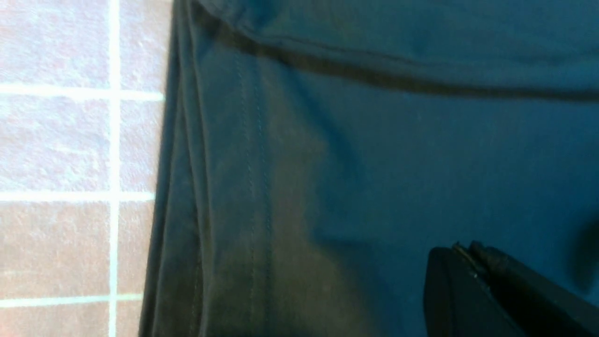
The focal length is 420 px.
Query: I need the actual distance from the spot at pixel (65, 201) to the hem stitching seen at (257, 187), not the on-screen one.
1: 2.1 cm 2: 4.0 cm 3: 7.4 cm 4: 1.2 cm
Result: 3
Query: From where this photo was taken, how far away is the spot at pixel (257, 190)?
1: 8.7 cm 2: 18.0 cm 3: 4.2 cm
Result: 2
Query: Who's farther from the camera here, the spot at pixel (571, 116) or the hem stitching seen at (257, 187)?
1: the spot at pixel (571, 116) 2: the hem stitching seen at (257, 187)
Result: 1
